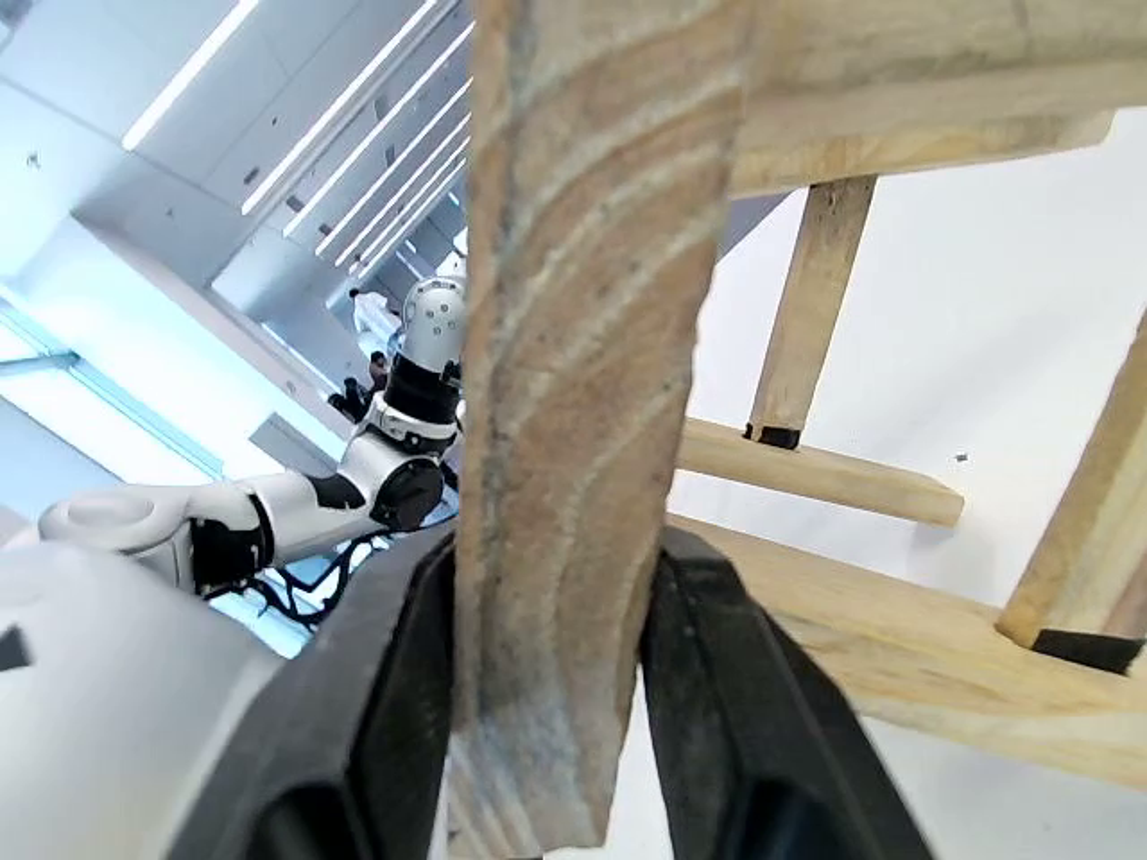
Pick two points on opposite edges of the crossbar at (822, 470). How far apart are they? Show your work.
True size ≈ 2.1 cm
Edge pixels: (817, 498), (827, 451)
Size in pixels = √((827 - 817)² + (498 - 451)²) = 48 px
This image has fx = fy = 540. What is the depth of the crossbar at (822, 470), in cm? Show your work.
Depth = focal length · true size / size in pixels = 540 · 2.1 / 48 = 23.6 cm
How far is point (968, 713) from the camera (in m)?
0.108
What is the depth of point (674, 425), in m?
0.069
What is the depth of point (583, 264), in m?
0.066
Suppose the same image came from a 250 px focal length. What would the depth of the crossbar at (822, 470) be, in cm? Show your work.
Depth = focal length · true size / size in pixels = 250 · 2.1 / 48 = 10.9 cm
